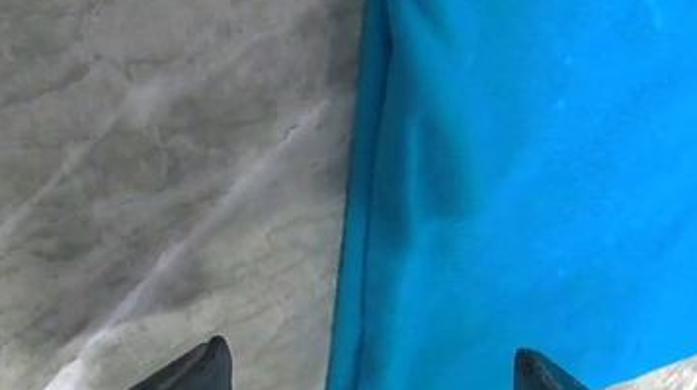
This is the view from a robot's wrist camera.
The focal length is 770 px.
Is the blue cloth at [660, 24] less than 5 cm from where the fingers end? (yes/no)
no

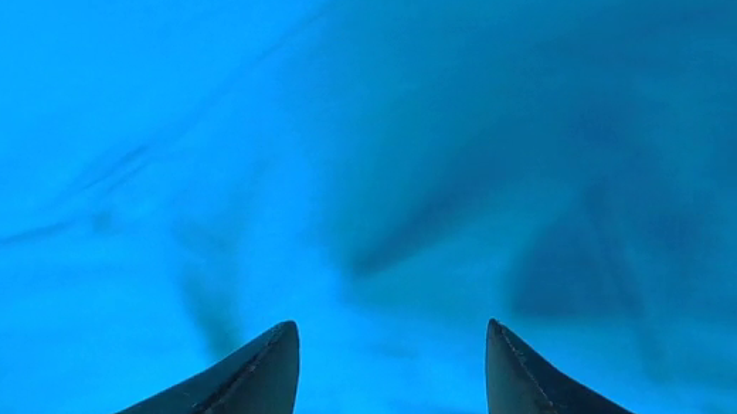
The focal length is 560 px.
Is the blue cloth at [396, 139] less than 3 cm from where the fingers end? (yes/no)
no

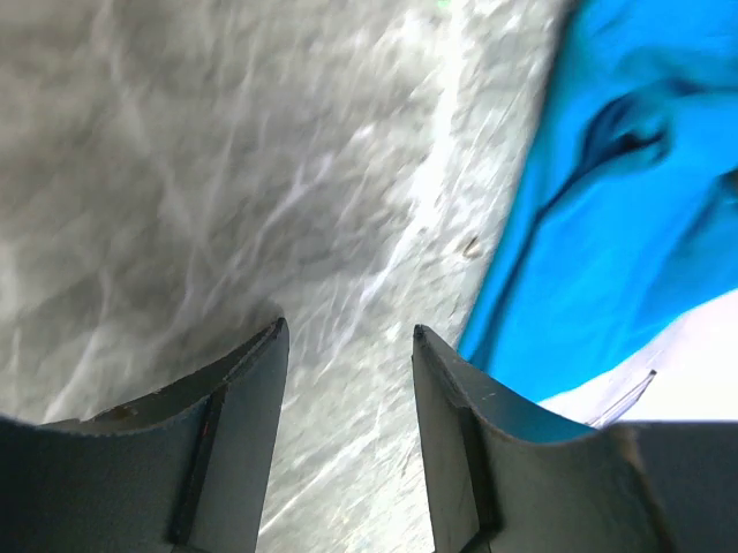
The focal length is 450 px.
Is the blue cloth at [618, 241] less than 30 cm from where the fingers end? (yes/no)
yes

